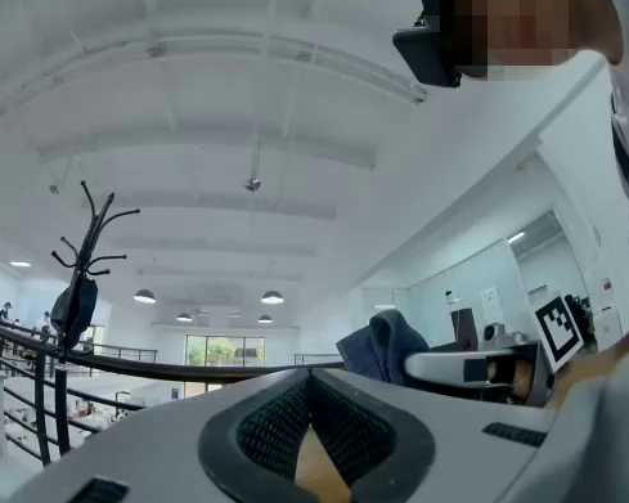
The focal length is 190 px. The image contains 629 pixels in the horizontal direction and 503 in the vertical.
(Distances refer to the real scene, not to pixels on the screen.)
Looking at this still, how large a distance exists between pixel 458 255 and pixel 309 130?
4241 millimetres

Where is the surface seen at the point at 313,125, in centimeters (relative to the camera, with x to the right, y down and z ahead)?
(-1.5, -208.2, 297.2)

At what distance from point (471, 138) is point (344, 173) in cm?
240.7

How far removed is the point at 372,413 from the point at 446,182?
286.8 centimetres

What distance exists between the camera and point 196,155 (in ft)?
10.000

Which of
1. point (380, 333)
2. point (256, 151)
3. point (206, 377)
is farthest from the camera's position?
point (256, 151)

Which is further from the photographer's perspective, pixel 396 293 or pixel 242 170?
pixel 396 293

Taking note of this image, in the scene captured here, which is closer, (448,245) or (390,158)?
(390,158)

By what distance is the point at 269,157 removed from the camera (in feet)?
11.144

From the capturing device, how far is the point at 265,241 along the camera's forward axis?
545.4 cm

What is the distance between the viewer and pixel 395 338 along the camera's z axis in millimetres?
155

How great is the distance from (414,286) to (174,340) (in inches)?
346.44

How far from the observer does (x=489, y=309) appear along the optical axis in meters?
3.282

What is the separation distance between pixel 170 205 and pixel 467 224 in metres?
6.256

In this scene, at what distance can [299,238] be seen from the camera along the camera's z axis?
550.8 cm

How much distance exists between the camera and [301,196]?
14.296ft

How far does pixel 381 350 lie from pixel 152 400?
888.3cm

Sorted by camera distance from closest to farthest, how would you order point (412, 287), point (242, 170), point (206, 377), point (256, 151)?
point (206, 377) → point (256, 151) → point (242, 170) → point (412, 287)

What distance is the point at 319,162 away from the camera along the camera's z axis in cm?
361.4

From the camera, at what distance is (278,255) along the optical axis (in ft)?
18.784

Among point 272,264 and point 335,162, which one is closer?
point 335,162

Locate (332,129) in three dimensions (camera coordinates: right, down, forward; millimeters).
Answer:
(304, -2069, 3059)

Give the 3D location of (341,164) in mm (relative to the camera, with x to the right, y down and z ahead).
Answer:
(521, -1707, 3661)
